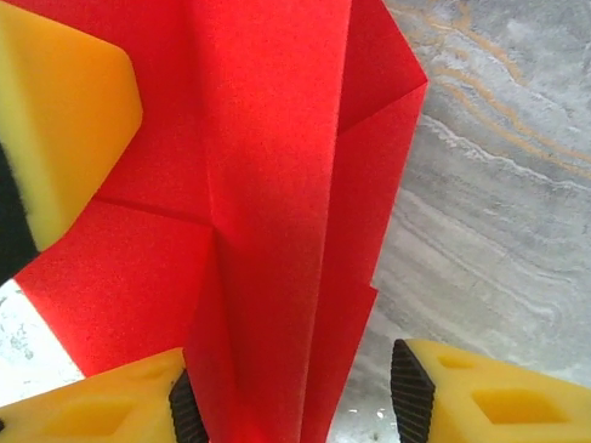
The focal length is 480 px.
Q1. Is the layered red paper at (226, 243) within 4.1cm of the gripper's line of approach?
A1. yes

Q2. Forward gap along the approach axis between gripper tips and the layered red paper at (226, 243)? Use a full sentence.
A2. Ignoring sideways offset, the layered red paper at (226, 243) is ahead of the fingertips along the approach axis by 1.4cm.

